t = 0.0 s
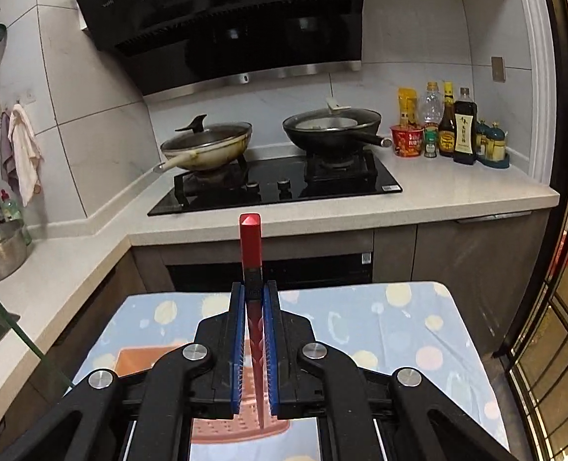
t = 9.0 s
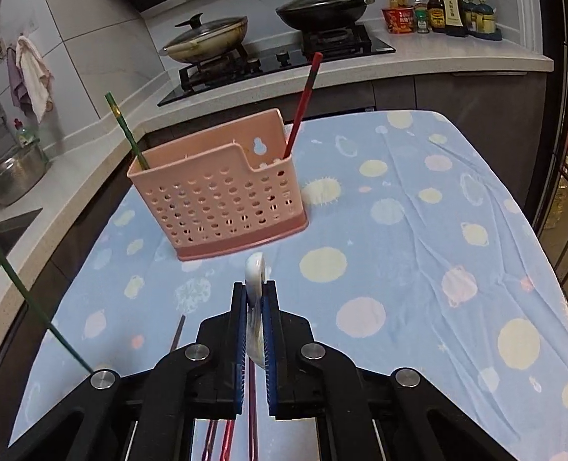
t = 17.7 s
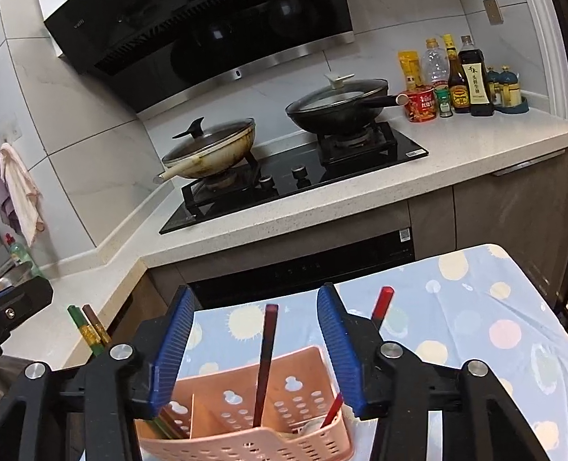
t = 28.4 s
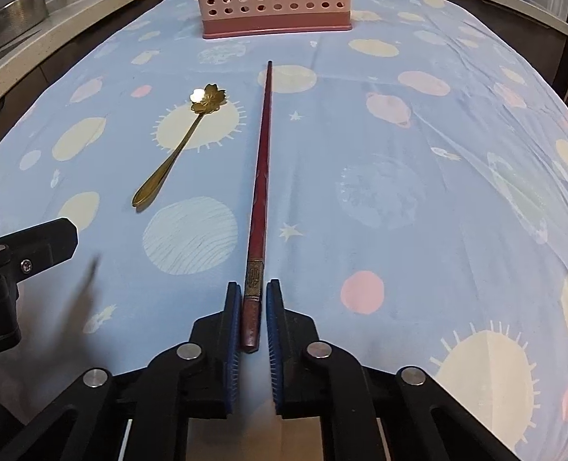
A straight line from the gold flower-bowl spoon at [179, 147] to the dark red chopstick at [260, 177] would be 64 mm long.
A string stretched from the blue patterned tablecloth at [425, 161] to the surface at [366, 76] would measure 108 mm.
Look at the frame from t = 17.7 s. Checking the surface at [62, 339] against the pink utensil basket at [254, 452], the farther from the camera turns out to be the surface at [62, 339].
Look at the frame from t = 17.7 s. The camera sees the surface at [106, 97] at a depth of 916 mm.
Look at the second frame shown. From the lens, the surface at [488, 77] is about 651 mm away.
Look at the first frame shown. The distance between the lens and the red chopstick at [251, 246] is 117 mm.
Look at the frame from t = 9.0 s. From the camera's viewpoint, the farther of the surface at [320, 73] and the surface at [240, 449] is the surface at [320, 73].
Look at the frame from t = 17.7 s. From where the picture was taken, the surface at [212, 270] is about 760 mm away.
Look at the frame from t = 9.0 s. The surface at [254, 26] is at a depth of 1090 mm.
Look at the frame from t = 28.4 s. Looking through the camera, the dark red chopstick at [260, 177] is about 164 mm away.
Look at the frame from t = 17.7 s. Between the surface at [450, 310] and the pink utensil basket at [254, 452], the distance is 315 mm.
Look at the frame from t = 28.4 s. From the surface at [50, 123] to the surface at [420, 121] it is 336 mm.
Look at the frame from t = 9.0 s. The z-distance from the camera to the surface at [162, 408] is 52 mm.
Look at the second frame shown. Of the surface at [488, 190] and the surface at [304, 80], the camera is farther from the surface at [304, 80].
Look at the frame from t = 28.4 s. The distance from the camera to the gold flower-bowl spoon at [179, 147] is 186 mm.
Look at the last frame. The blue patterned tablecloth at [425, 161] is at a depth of 172 mm.
